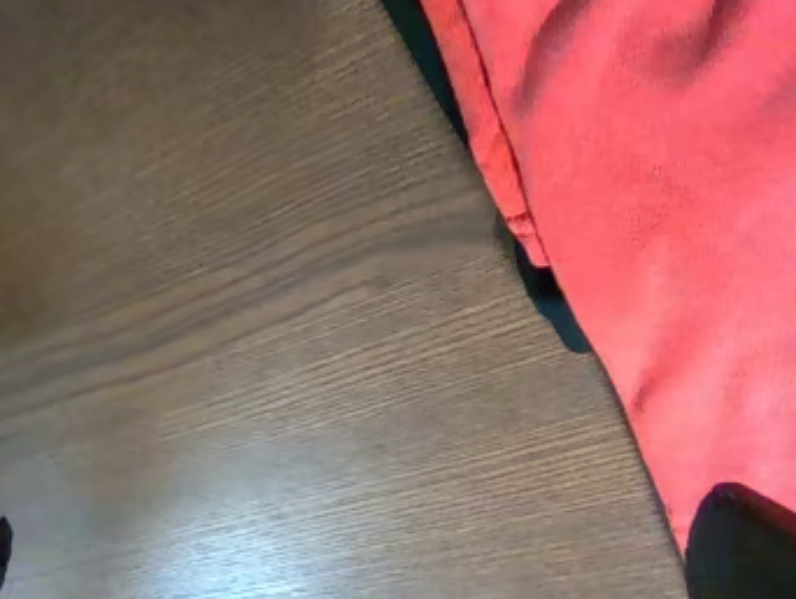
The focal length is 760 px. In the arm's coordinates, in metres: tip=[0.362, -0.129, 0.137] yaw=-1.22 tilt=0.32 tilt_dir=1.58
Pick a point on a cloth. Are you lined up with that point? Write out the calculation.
Cloth: at (762, 15)
Spot straight below the gripper: (492, 213)
Gap right in the image ≈ 0.058 m
Gap up in the image ≈ 0.059 m
Image right, in the arm's axes = (cos(yaw), sin(yaw)) = (cos(-1.22), sin(-1.22)) = (0.344, -0.939)
Image up, in the arm's axes = (-sin(yaw), cos(yaw)) = (0.939, 0.344)
Move = gap right * image right + gap up * image up = 0.058 * (0.344, -0.939) + 0.059 * (0.939, 0.344) = (0.075, -0.034) m
Target = tip + move = (0.362, -0.129) + (0.075, -0.034) = (0.437, -0.163) m
Distance to move = sqrt(0.075^2 + (-0.034)^2) = 0.082 m
Lined up (within 0.02 m)? 0.082 >= 0.02, so no
